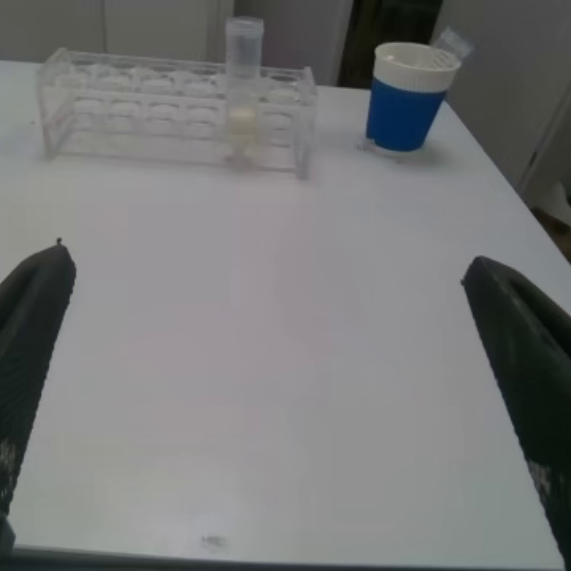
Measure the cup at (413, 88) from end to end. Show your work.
Actual size ≈ 10.1 cm
Edges: (406, 152), (418, 45)
Apparent size = √((418 - 406)² + (152 - 45)²) = 108 px
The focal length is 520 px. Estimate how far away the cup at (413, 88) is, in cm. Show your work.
Depth = focal length · actual size / apparent size = 520 · 10.1 / 108 = 48.6 cm
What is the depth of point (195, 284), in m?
0.35
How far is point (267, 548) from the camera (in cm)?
22.2
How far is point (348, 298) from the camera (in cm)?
34.7
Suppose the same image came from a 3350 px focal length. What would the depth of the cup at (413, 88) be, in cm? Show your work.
Depth = focal length · actual size / apparent size = 3350 · 10.1 / 108 = 313.3 cm
